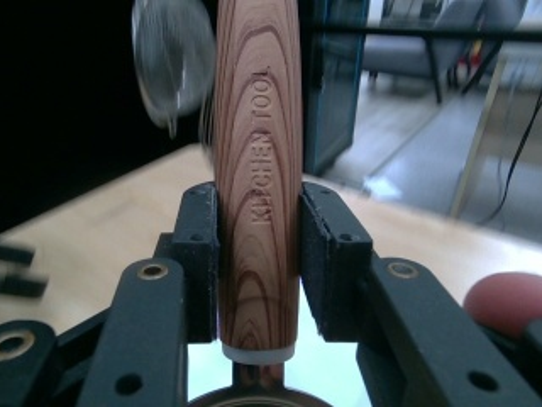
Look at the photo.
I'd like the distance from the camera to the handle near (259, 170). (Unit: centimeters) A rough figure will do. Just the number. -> 9
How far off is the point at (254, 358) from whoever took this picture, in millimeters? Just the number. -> 89
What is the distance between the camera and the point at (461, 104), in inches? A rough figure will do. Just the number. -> 120
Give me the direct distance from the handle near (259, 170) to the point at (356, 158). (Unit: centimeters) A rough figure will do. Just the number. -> 222
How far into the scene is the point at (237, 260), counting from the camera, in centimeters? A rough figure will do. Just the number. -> 9
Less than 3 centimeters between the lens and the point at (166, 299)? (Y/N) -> N
